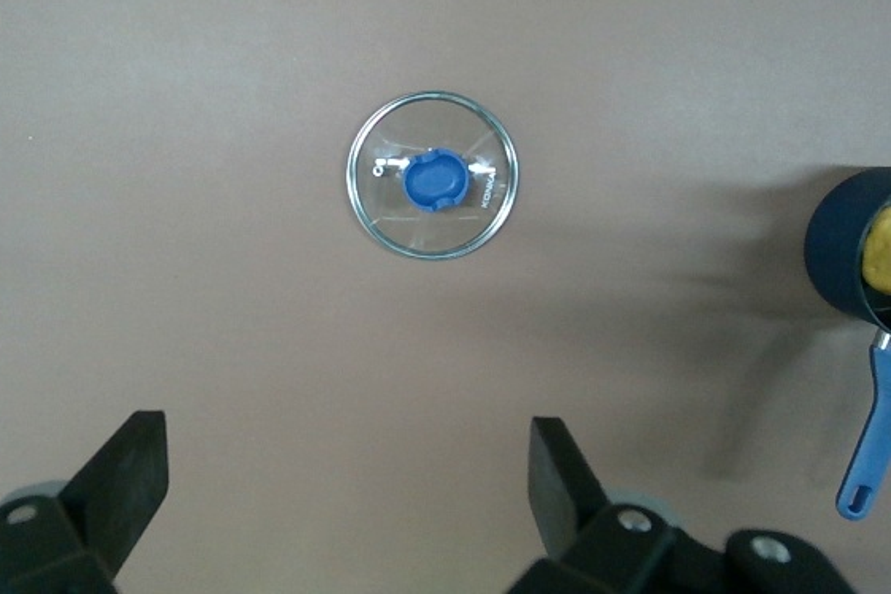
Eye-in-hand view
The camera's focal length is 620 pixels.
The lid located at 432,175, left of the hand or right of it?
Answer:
right
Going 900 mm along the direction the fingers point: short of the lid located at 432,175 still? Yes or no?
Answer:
no
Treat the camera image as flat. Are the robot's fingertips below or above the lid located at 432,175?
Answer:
below
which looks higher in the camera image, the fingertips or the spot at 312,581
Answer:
the fingertips
